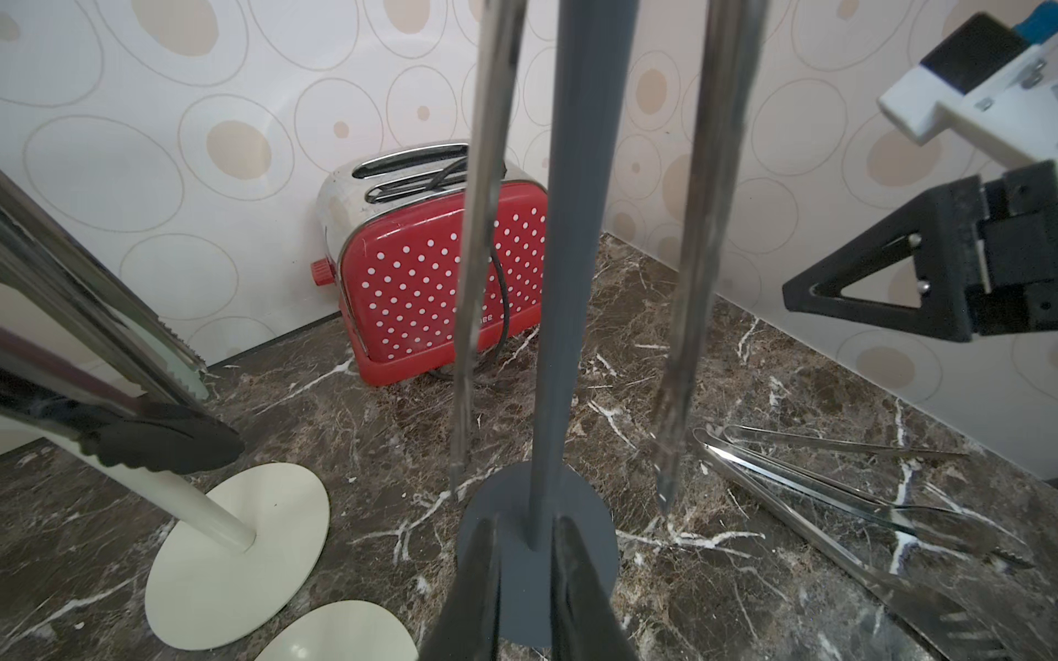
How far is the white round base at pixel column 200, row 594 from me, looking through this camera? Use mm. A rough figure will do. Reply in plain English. 296 mm.
